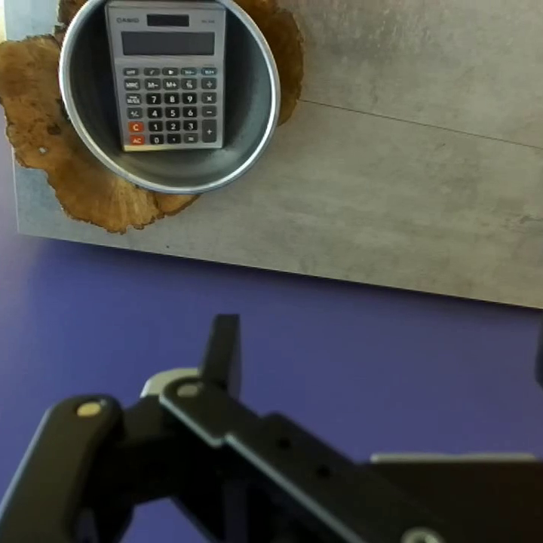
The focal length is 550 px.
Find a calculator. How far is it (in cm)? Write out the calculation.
Location: (165, 35)
Edge pixels: (114, 75), (224, 75)
Apparent span = 224 − 114 = 110 px
Actual span ≈ 10.0 cm
Depth = focal length × actual span ÷ apparent span = 550 × 10.0 ÷ 110 = 50.0 cm
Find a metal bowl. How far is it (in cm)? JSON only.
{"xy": [176, 172], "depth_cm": 56.4}
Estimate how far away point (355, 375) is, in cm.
62.6
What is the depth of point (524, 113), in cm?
63.0
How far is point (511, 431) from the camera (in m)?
0.609
